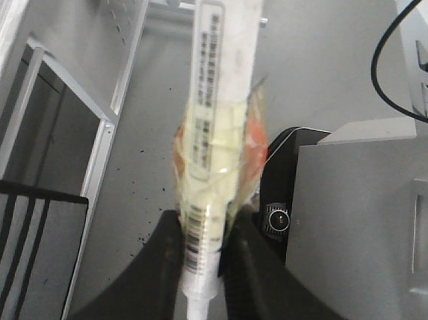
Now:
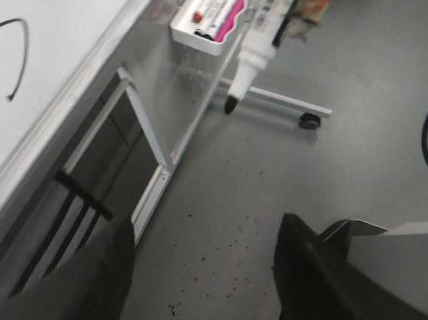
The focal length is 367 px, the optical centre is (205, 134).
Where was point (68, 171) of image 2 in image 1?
[0, 175]
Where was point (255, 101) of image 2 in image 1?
[187, 17]
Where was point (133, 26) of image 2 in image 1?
out of view
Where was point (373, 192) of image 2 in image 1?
[313, 95]
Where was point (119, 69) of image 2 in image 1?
[29, 40]
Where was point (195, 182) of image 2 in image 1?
[140, 116]
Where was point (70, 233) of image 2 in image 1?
[22, 233]
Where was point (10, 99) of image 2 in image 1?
out of view
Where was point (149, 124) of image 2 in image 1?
[80, 87]
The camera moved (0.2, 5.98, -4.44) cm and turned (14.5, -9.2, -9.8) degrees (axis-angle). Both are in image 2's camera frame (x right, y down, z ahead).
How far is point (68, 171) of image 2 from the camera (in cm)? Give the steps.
In image 1: (0, 175)
Lens distortion: small
Corrected for the turn = (0, 175) rotated by (-14.5, 9.2, 9.8) degrees = (52, 236)
Shift in y = 236 − 171 = 65 px
Pixels from centre = 236 − 134 = 102 px
Depth = (focal length × move down − pixels from centre × move ahead) / shift = (367 × 5.98 − 102 × (-4.44)) / 65 = (2194.66 − (-452.88)) / 65 = 2647.54 / 65 = 40.7 cm
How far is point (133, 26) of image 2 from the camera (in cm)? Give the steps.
In image 1: out of view, so can't triangulate
Depth ≈ 36.2 cm
